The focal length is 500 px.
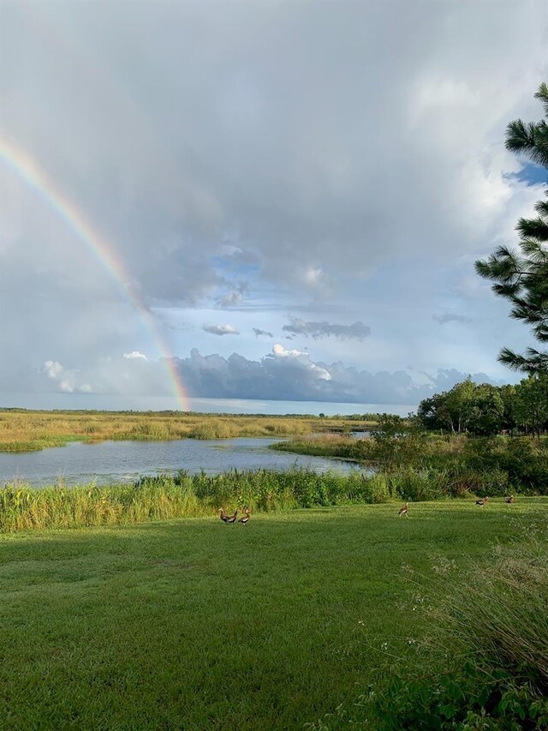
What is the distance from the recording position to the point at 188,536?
7695 mm

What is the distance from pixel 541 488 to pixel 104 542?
12038 mm

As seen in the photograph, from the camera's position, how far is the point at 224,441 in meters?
45.3

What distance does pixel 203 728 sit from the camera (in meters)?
2.70

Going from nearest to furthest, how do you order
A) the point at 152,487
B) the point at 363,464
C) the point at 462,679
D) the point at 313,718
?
the point at 462,679 < the point at 313,718 < the point at 152,487 < the point at 363,464

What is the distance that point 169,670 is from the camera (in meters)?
3.28

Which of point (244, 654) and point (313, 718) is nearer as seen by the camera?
point (313, 718)

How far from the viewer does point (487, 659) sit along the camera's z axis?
2391 mm

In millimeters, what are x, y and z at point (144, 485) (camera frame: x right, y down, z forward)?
(-2980, 2754, 11461)

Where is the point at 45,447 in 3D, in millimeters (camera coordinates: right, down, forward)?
(-14895, 5366, 32562)

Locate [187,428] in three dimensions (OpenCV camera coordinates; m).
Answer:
(-8.77, 6.37, 50.81)

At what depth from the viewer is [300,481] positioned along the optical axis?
1231 cm

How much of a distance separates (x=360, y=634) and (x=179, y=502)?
24.0ft

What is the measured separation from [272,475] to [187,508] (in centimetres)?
309

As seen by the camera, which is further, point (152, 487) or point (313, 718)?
point (152, 487)

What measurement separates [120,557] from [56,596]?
1.65 meters

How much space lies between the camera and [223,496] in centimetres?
1130

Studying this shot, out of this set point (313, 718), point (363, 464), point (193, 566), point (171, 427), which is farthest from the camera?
point (171, 427)

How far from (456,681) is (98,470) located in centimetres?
2159

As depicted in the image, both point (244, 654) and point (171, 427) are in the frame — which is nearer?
point (244, 654)

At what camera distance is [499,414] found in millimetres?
37719

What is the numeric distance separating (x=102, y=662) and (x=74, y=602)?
4.53 feet

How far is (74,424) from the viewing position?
49.2m
